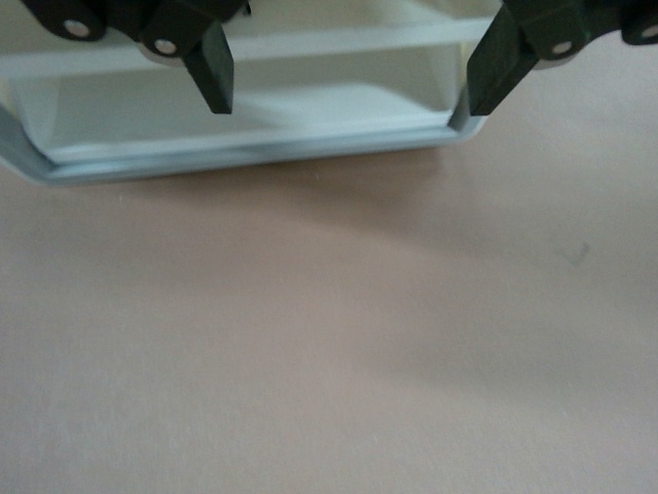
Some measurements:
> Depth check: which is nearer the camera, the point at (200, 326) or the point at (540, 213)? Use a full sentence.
Looking at the point at (200, 326) and the point at (540, 213), the camera sits closer to the point at (200, 326).
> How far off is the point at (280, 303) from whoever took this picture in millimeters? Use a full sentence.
The camera is separated from the point at (280, 303) by 230 millimetres.
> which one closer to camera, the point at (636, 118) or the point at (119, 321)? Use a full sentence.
Of the point at (636, 118) and the point at (119, 321), nearest the camera position is the point at (119, 321).
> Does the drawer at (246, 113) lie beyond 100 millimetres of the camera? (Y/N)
Y
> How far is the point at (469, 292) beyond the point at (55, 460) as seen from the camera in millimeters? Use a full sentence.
The distance from the camera to the point at (469, 292) exceeds that to the point at (55, 460) by 47 millimetres.
